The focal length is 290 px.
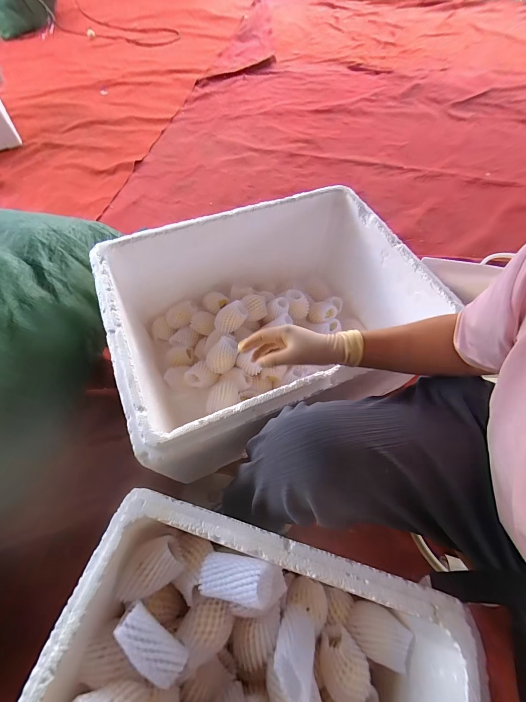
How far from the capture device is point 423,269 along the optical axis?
0.573 metres

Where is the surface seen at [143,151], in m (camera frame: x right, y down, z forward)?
(-0.562, -0.935, 1.375)

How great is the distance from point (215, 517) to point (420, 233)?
46.61 inches

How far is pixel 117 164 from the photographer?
1294 mm

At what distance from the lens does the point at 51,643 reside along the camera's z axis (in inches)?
12.14

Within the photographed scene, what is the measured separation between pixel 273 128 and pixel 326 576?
1801 millimetres

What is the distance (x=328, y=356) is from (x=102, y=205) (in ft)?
4.029

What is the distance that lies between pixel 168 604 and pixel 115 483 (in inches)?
15.21

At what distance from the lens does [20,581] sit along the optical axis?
576 millimetres

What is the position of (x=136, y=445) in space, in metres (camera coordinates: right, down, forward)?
(-0.168, 0.126, 0.390)

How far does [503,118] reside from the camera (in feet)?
5.535

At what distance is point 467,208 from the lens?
1.195 meters

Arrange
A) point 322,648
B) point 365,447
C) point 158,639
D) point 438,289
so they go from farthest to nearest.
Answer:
point 438,289 > point 322,648 > point 158,639 > point 365,447

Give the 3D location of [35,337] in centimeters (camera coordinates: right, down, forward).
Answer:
(-42.2, -2.4, 54.4)

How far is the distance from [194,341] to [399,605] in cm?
61.1

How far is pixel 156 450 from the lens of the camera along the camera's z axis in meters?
0.384

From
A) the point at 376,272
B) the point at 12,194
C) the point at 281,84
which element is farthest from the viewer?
the point at 281,84

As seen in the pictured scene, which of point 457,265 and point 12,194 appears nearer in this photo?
point 457,265

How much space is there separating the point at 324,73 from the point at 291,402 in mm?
2508

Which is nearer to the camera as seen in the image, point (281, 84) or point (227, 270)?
point (227, 270)

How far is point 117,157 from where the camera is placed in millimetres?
1339

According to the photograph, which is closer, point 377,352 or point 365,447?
point 365,447

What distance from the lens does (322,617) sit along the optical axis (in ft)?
1.352
